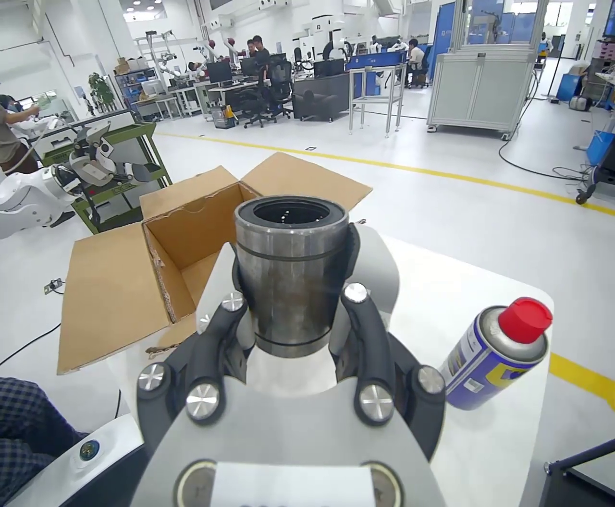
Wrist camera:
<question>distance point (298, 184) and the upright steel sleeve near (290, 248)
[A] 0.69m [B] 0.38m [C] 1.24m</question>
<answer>B</answer>
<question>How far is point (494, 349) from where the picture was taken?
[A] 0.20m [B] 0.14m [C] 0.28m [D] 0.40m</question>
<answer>A</answer>
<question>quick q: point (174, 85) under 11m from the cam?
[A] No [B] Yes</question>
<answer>B</answer>
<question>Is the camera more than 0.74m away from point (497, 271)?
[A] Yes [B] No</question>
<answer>A</answer>
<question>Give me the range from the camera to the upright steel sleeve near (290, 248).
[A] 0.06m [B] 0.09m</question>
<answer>B</answer>
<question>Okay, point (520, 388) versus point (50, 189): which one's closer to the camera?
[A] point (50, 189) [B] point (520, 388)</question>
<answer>B</answer>
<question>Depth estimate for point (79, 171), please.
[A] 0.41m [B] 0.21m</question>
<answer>A</answer>
